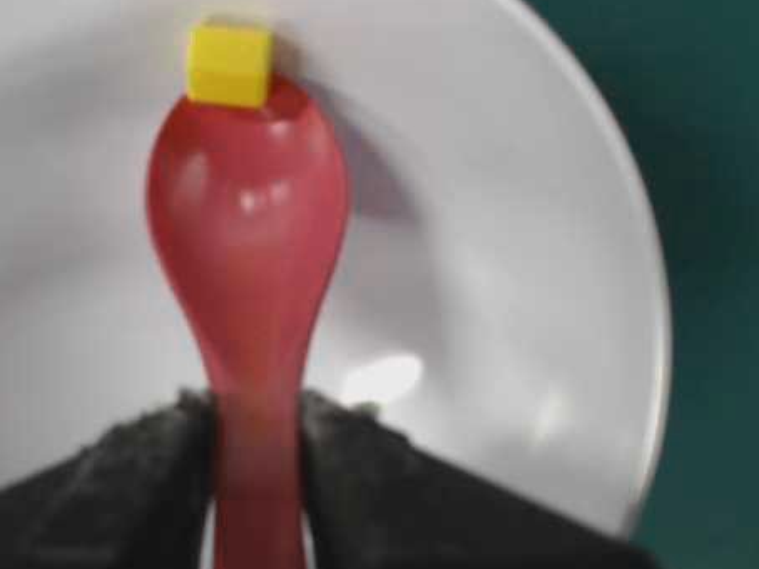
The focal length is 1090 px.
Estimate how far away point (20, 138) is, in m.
0.213
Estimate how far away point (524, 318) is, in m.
0.208
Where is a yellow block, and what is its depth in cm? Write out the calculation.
Pixel: (228, 64)
Endpoints: (186, 60), (270, 69)
Span in the image = √((270 - 186)² + (69 - 60)²) = 84 px
Real span ≈ 1.5 cm
Distance from the camera = focal length · real span / span in the image = 1090 · 1.5 / 84 = 19.5 cm
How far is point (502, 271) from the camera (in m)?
0.211
